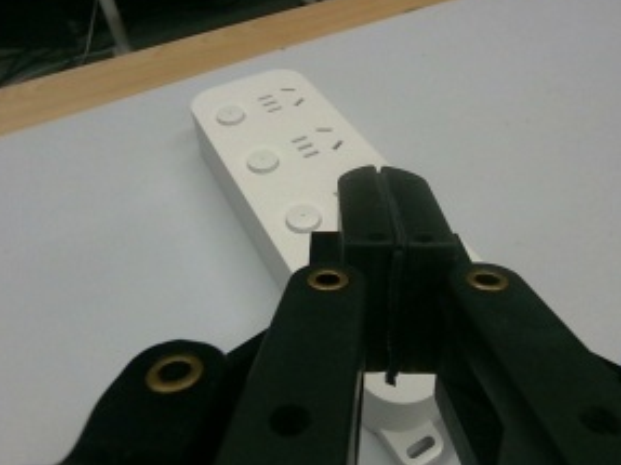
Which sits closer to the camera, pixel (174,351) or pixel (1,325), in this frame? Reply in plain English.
That's pixel (174,351).

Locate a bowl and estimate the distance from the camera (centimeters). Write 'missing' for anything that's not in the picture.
missing

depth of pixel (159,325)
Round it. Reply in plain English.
I'd estimate 21 cm.

